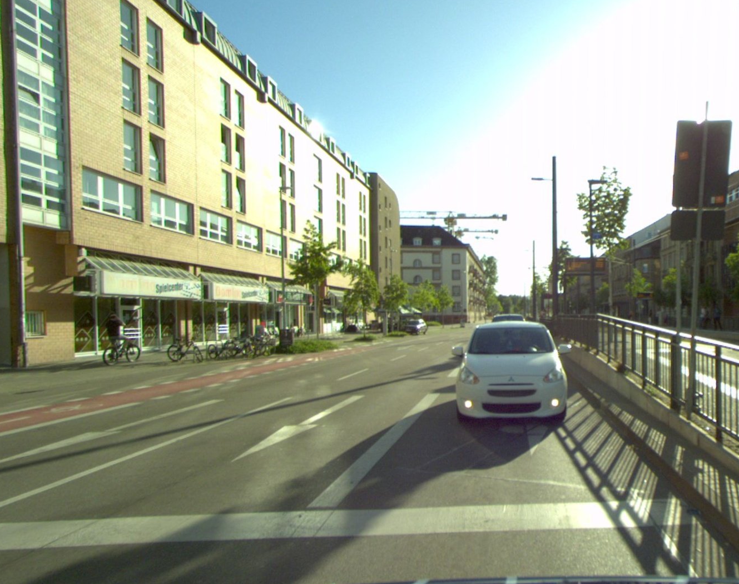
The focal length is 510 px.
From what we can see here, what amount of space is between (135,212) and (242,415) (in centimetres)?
2057

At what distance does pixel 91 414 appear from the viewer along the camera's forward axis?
1188 centimetres

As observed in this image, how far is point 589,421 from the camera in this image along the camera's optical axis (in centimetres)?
729

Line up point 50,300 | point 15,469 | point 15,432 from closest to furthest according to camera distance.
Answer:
1. point 15,469
2. point 15,432
3. point 50,300

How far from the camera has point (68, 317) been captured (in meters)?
24.9

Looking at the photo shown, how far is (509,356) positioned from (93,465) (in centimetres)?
595

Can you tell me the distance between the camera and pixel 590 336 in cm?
1190

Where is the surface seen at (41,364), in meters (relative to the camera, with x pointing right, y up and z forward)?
(-11.85, -2.92, 23.62)

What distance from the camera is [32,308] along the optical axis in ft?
76.9

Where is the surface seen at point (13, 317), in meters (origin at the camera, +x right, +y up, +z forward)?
(-11.79, -1.03, 22.02)

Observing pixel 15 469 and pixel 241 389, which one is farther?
pixel 241 389

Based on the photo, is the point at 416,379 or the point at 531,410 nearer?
the point at 531,410

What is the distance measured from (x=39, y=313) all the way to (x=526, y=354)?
21.1m

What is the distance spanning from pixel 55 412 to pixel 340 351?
17.8 meters

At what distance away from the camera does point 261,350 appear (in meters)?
25.6

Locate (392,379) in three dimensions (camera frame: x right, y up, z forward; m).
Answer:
(0.80, -2.46, 14.58)

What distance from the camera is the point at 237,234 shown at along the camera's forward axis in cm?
3595

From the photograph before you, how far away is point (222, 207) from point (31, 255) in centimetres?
1217

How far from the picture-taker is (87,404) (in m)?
13.5

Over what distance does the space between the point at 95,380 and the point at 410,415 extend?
13466 millimetres

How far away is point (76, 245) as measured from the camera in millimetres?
24550

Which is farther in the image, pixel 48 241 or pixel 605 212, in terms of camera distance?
pixel 48 241

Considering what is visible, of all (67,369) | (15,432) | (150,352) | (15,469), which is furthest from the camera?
(150,352)
